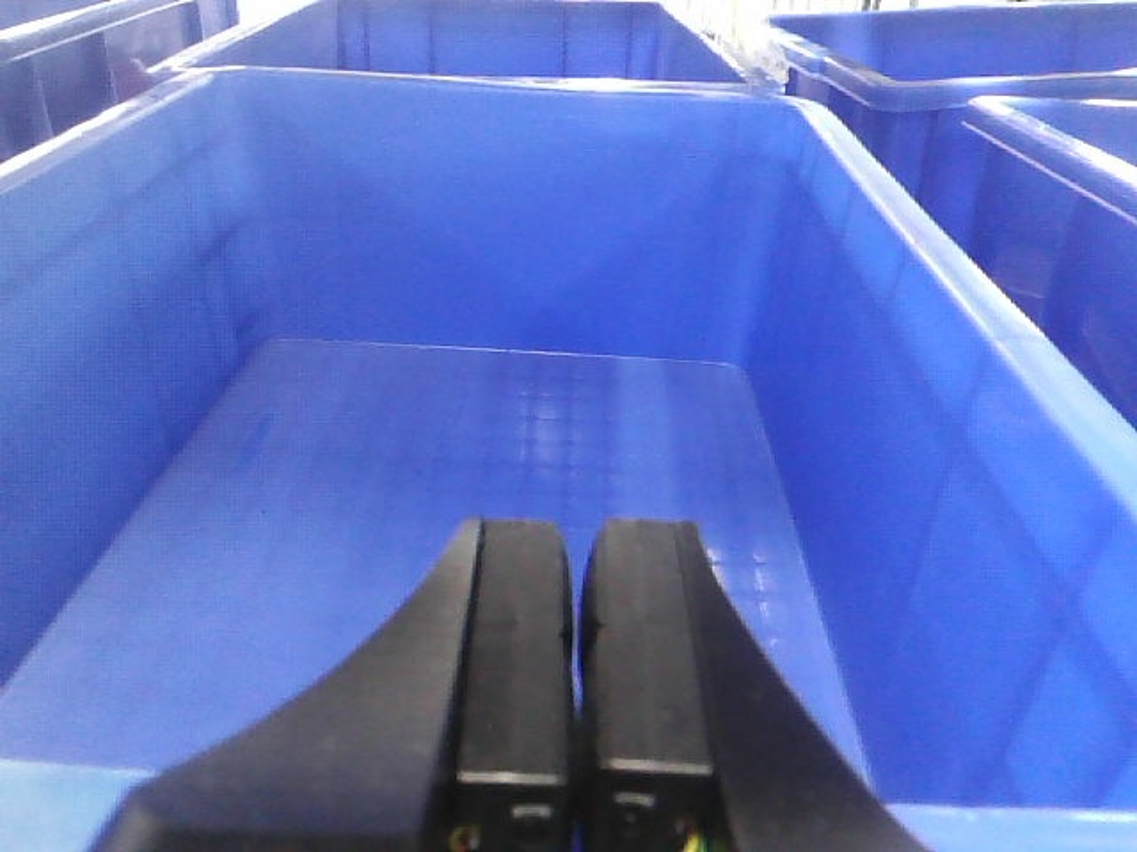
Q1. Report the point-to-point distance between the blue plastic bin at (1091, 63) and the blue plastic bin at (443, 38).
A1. 64.8 cm

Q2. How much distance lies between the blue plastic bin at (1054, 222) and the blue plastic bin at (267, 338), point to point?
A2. 42.7 cm

